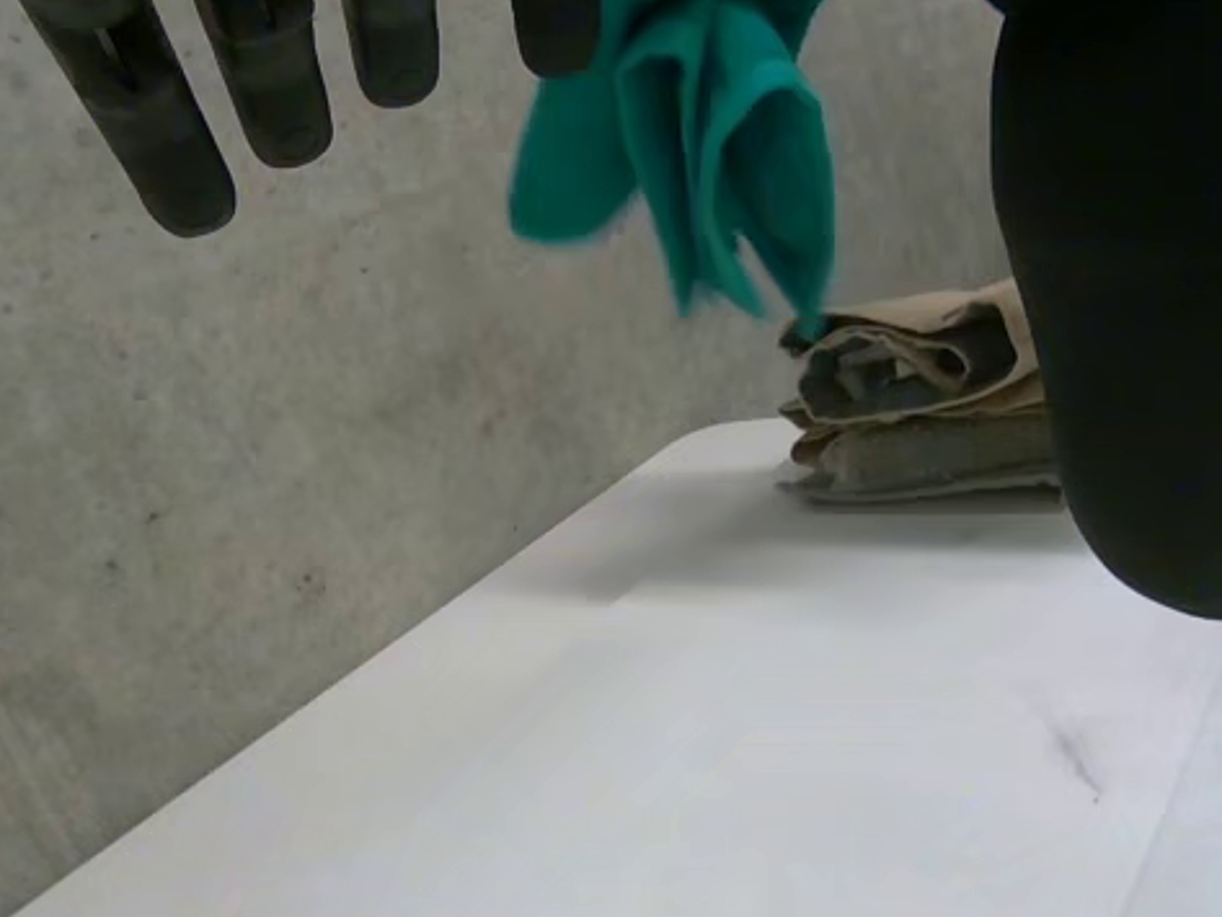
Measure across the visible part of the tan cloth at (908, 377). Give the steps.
Real size ≈ 12.2 cm
Edge pixels: (896, 301), (928, 494)
Apparent size = sqrt((928 - 896)^2 + (494 - 301)^2) = 196 px
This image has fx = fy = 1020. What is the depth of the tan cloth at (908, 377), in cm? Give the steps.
Depth = focal length * real size / apparent size = 1020 * 12.2 / 196 = 63.5 cm
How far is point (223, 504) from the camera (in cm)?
68.5
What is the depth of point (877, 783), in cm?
41.7
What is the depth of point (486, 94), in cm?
86.0
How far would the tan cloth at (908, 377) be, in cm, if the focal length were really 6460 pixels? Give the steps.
Depth = focal length * real size / apparent size = 6460 * 12.2 / 196 = 402.1 cm
